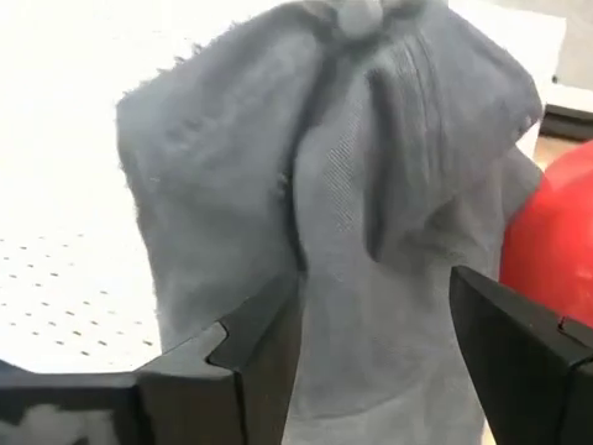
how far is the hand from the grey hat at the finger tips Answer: 0.034 m.
